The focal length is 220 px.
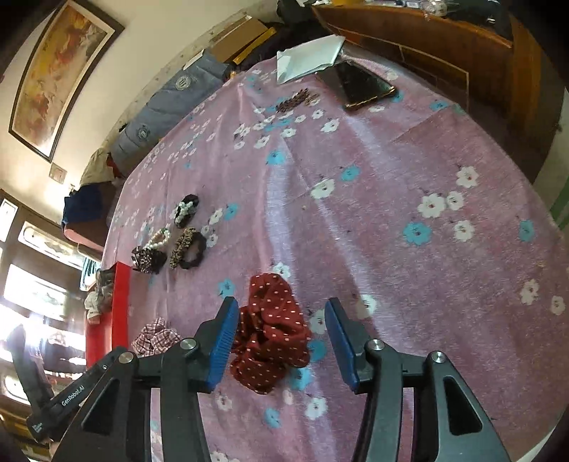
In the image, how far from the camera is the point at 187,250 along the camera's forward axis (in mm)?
280

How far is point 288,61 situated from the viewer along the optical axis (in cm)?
36.0

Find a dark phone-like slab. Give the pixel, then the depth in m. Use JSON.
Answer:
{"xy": [363, 87], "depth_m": 0.232}

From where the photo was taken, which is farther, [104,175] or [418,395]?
[104,175]

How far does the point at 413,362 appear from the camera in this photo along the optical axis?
0.065m

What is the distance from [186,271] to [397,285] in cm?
24.6

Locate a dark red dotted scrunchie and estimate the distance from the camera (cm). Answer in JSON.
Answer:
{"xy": [270, 331], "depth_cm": 12.7}

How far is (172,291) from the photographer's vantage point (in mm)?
271

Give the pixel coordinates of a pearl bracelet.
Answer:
(158,240)

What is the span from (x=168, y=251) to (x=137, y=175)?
50.3cm

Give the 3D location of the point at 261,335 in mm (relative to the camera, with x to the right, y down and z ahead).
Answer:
(-13, 60, 134)

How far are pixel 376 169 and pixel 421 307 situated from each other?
13.3 cm

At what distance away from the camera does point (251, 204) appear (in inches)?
9.92

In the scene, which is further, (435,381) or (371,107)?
(371,107)

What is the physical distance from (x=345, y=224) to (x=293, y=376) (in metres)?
0.137

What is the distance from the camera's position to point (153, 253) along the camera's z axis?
0.986ft

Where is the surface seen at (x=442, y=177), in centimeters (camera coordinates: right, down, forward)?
(14.6, -6.1, 15.0)

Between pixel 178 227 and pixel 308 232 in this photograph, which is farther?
pixel 178 227

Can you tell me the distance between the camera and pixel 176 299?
0.261 metres

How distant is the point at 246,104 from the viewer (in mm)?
379
